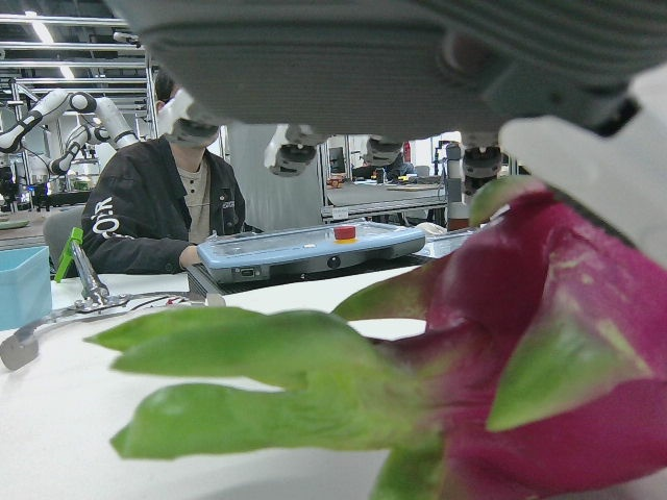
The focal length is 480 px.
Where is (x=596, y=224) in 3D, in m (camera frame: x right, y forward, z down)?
(0.047, 0.087, -0.004)

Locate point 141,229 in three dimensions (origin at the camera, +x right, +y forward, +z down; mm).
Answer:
(-500, 1243, -47)

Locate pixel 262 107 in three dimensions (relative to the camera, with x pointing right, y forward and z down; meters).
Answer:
(-0.014, 0.091, -0.026)

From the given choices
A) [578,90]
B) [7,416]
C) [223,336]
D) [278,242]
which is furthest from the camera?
[278,242]

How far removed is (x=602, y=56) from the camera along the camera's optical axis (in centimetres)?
6.6

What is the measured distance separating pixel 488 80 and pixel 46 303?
80.4 centimetres

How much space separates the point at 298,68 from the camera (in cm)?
8.0

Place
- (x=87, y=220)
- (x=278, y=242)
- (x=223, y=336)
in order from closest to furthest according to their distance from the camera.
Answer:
(x=223, y=336) < (x=278, y=242) < (x=87, y=220)

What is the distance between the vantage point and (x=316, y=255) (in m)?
0.591

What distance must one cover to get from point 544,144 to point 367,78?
0.033m

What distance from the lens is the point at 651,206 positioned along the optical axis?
0.249ft

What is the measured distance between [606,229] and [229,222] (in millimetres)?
1485

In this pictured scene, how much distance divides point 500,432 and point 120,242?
1156 mm

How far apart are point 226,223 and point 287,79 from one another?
146.2 cm

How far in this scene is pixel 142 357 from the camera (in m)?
0.101

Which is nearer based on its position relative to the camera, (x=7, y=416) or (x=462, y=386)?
(x=462, y=386)

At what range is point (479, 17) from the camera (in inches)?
2.55

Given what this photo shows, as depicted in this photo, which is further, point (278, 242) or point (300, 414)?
point (278, 242)

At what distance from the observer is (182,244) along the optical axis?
108.7cm

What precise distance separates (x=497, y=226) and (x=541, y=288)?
22 millimetres

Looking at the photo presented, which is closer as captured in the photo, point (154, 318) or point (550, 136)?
point (550, 136)

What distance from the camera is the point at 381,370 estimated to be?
117 mm

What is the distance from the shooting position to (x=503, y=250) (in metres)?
0.131
